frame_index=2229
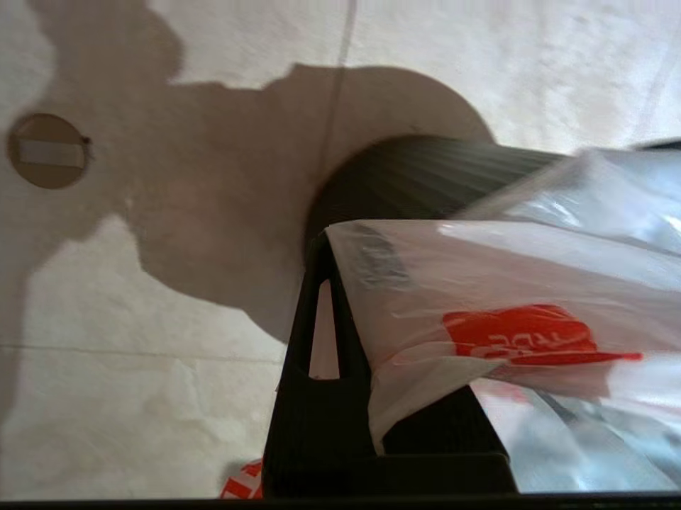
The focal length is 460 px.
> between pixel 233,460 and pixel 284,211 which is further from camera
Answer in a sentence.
Of pixel 233,460 and pixel 284,211, the more remote from the camera is pixel 233,460.
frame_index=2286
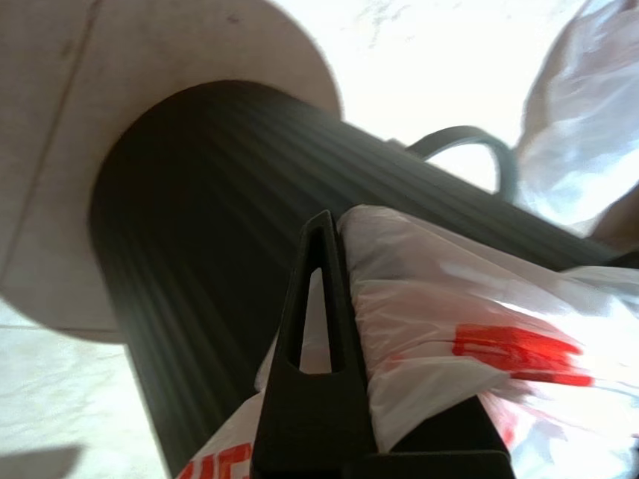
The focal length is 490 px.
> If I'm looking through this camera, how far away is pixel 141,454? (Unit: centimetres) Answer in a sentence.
From the viewpoint of this photo, pixel 141,454 is 47.9 cm away.
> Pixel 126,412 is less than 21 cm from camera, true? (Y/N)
N
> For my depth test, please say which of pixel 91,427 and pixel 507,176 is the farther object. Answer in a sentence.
Checking pixel 91,427 against pixel 507,176, the farther from the camera turns out to be pixel 507,176.
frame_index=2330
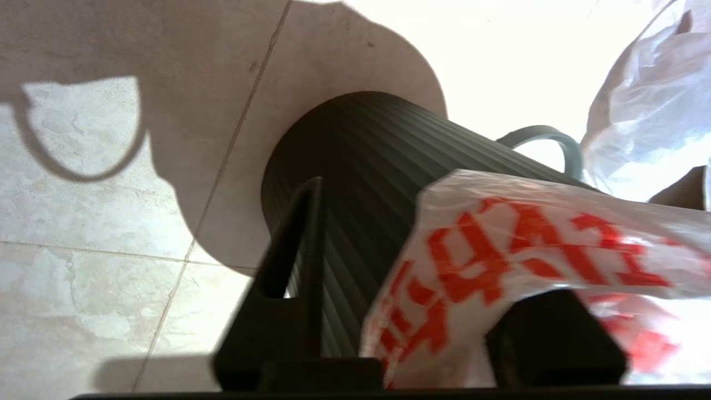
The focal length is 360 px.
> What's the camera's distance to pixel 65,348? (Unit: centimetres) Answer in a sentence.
From where the picture was taken, pixel 65,348 is about 34.1 cm away.
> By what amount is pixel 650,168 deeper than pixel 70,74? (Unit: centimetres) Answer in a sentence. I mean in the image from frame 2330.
Relative to the camera, pixel 650,168 is deeper than pixel 70,74 by 20.4 cm.
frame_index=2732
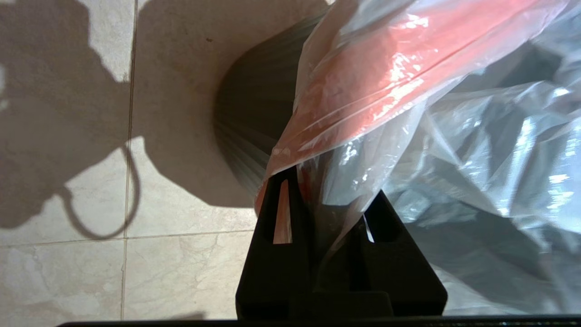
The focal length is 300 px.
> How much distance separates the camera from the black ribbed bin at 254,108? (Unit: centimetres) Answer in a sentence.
From where the picture was taken, the black ribbed bin at 254,108 is about 39.1 cm away.
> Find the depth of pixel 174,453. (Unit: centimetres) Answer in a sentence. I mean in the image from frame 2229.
By my estimate, pixel 174,453 is 48.1 cm from the camera.
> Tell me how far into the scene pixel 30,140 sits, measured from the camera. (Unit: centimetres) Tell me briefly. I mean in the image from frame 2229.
The camera is separated from pixel 30,140 by 34.2 cm.
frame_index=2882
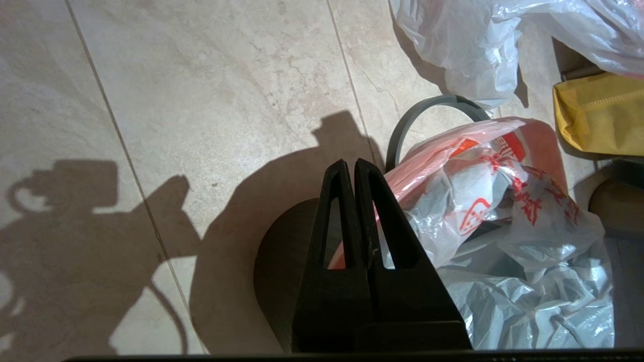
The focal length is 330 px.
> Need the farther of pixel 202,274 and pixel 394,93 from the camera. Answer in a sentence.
Of pixel 202,274 and pixel 394,93, the more remote from the camera is pixel 394,93.
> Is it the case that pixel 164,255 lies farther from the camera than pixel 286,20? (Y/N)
N
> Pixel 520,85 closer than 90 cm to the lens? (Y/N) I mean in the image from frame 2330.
Y
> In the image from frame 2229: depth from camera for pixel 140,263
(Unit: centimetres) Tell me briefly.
The photo places pixel 140,263 at a depth of 39.9 cm.
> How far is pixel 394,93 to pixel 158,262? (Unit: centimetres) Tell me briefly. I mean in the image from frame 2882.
Going straight from pixel 394,93 to pixel 158,262 covers 39.8 cm.
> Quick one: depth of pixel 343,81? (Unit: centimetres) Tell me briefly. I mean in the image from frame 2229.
The range from the camera to pixel 343,81 is 38.6 cm.
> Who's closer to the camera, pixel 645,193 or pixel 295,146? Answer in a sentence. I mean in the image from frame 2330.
Of pixel 645,193 and pixel 295,146, the camera is closer to pixel 295,146.
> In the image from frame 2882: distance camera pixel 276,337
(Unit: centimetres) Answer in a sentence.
Relative to the camera, pixel 276,337 sits at a depth of 41.1 cm.
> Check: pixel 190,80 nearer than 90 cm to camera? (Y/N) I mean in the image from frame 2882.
Y
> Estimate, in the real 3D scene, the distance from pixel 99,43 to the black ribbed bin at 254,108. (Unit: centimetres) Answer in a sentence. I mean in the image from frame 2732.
The real-world distance between pixel 99,43 and the black ribbed bin at 254,108 is approximately 18.0 cm.
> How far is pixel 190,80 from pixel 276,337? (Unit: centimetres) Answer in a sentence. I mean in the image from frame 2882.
In the real scene, pixel 190,80 and pixel 276,337 are separated by 33.0 cm, point to point.
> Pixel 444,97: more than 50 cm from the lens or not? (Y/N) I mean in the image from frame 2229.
N
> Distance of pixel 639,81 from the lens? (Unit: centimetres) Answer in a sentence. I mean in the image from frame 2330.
By my estimate, pixel 639,81 is 44.0 cm from the camera.
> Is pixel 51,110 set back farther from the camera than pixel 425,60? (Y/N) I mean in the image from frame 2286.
N
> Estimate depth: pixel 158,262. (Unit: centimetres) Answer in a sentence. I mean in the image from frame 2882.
From where the picture was taken, pixel 158,262 is about 36.6 cm away.
